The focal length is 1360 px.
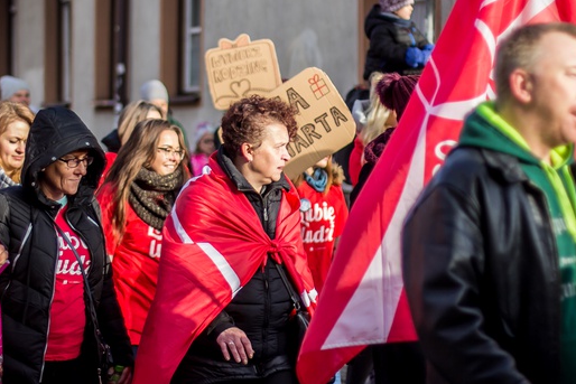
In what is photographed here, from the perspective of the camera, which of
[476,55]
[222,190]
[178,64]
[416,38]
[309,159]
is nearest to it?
[476,55]

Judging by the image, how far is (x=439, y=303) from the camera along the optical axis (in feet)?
9.86

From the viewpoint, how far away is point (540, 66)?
306 centimetres

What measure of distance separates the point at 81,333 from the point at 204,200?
2.26 feet

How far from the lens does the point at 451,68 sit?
14.2ft

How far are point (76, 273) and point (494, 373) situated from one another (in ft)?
8.19

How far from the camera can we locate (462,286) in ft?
9.84

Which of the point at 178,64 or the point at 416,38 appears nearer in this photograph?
the point at 416,38

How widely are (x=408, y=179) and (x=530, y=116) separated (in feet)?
3.76

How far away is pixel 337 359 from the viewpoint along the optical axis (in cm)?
441

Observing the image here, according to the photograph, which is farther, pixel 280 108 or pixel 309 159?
pixel 309 159

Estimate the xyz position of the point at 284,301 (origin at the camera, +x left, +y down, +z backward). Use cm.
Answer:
(2, 42, -520)

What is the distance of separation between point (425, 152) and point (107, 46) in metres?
14.0

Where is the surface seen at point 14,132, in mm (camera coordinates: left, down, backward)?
(1339, -290, -6597)

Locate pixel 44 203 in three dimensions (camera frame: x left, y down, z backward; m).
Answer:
(0.91, 0.04, -5.06)

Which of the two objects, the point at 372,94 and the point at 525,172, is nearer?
the point at 525,172

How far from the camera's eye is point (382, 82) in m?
5.87

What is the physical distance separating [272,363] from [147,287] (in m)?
1.52

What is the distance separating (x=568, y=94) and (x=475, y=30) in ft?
4.87

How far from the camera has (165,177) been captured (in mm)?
6413

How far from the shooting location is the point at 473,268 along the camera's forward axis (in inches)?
119

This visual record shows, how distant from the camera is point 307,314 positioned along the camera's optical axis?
5224 millimetres

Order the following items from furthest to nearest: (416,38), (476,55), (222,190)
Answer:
(416,38) > (222,190) > (476,55)
